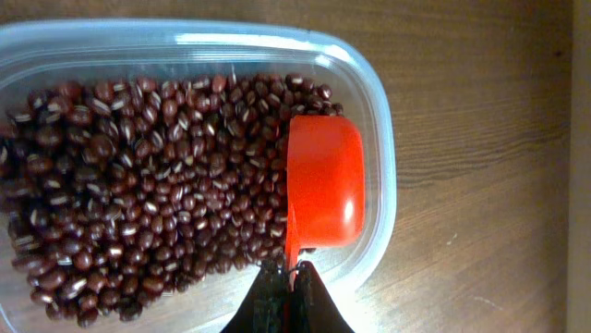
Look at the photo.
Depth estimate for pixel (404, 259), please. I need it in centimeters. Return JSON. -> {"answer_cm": 26.6}
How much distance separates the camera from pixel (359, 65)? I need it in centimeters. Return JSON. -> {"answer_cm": 13.4}
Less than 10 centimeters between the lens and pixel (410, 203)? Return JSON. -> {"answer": false}
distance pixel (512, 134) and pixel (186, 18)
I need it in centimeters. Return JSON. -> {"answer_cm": 36.3}
